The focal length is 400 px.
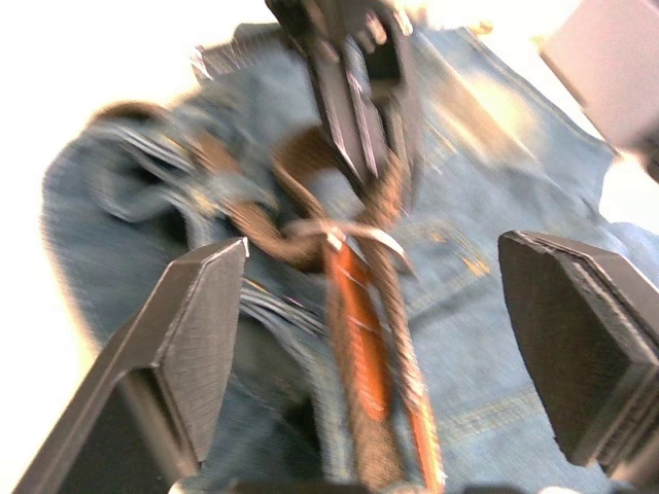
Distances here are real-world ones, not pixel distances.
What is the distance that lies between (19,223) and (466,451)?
221 millimetres

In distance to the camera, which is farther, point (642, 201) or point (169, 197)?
point (642, 201)

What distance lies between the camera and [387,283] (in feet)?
0.46

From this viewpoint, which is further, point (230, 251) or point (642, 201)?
point (642, 201)

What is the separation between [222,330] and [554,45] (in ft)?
1.97

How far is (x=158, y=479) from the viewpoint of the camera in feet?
0.22

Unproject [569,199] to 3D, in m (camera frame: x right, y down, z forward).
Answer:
(0.205, -0.039, 0.343)

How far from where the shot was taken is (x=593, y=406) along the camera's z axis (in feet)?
0.21

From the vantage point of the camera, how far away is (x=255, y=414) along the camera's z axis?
154 mm

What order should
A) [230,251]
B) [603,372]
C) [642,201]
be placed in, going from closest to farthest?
[603,372] → [230,251] → [642,201]

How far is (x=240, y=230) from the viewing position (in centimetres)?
16.0

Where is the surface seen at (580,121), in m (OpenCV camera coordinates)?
(0.292, -0.143, 0.467)

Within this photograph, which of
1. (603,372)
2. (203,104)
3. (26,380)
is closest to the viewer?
(603,372)

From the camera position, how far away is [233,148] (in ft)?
0.72

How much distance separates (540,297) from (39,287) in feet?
0.58

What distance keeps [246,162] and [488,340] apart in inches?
6.37

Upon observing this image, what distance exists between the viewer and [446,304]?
226 millimetres

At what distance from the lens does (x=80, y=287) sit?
16.5 centimetres

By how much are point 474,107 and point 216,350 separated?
0.36 m

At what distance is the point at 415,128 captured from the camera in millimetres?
183

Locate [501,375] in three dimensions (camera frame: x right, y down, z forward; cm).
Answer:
(9.2, 6.7, 21.3)

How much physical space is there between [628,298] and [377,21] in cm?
14.1
